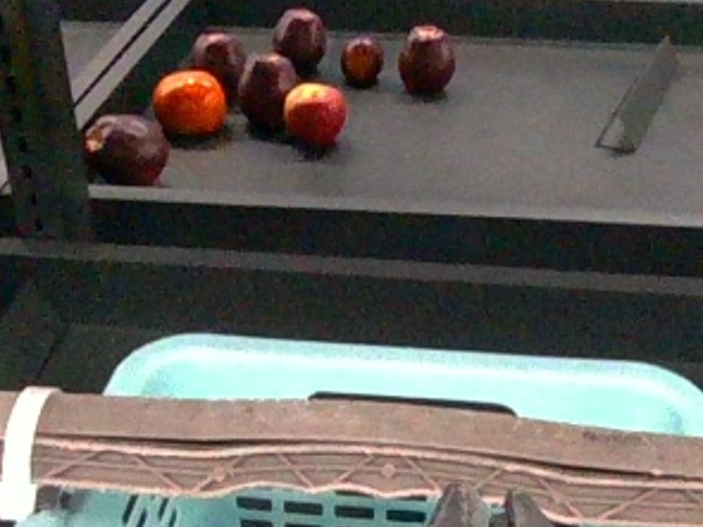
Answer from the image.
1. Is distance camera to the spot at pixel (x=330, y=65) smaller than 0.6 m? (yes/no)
no
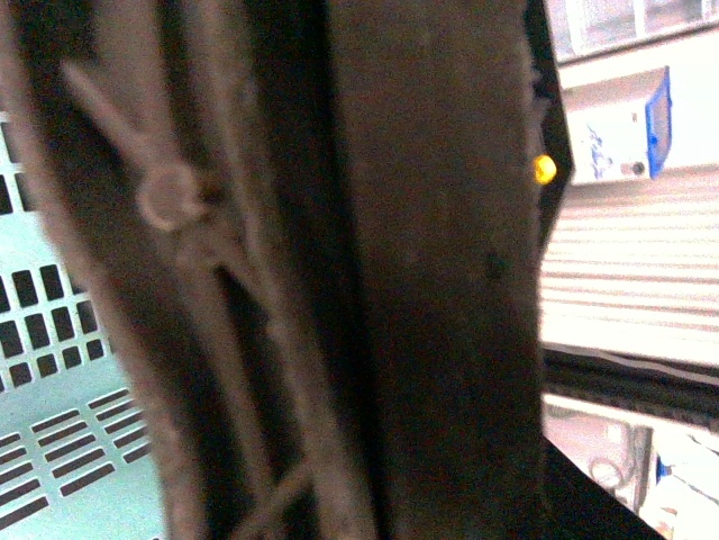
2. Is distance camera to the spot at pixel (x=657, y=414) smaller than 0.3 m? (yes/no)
no
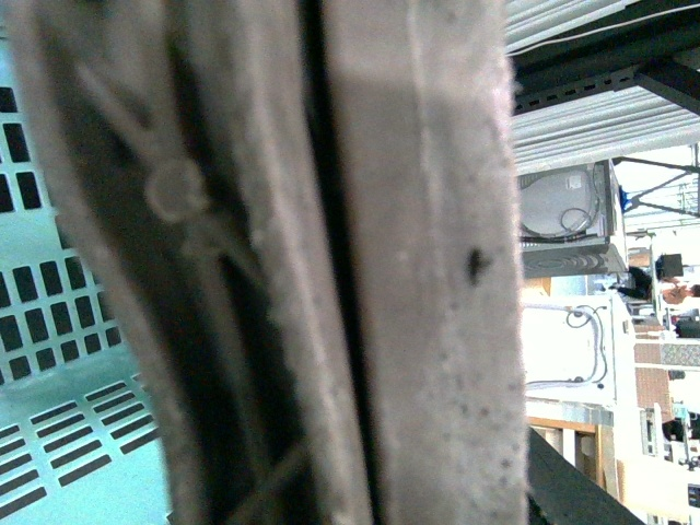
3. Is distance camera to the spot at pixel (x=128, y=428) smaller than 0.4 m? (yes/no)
yes
